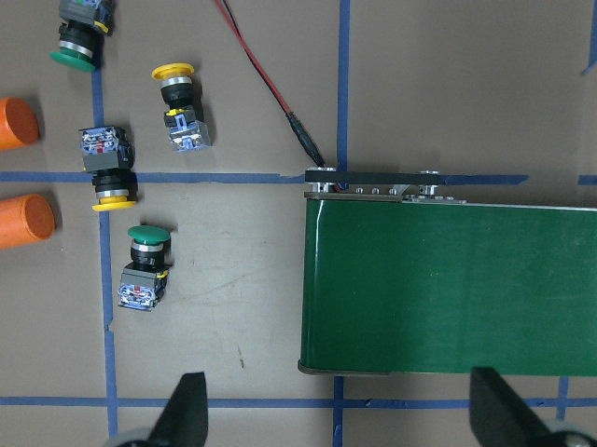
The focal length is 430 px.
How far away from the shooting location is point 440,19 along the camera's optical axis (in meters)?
0.414

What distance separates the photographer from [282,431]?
18.32 inches

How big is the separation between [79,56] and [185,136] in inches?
4.78

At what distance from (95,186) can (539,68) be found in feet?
1.446

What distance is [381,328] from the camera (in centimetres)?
37.5

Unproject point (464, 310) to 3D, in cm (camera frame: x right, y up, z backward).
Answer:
(14.1, -7.4, -37.4)

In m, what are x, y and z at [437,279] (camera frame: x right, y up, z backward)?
(0.117, -0.047, -0.371)

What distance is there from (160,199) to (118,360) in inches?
6.98

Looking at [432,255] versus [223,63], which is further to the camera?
[223,63]

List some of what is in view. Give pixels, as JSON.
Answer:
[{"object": "red-and-black wire", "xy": [298, 135]}]

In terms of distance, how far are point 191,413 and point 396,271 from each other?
26.9 cm

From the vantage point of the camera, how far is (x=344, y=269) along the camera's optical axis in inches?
14.55

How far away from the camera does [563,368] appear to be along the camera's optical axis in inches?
14.95

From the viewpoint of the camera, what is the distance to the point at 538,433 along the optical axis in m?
0.109

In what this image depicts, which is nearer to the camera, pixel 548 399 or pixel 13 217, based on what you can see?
pixel 13 217

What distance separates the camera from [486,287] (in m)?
0.373

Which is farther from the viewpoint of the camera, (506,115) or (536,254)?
(506,115)

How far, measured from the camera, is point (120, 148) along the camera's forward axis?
40.8 cm
